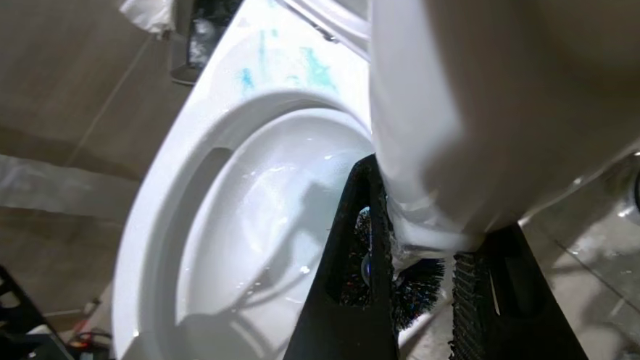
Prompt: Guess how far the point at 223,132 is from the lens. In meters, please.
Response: 0.575

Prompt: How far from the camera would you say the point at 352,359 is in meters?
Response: 0.073

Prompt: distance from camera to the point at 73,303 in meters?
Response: 1.194

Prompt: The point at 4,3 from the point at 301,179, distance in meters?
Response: 0.469

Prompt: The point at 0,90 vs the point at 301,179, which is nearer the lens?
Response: point at 301,179

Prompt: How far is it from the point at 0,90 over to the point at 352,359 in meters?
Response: 0.863

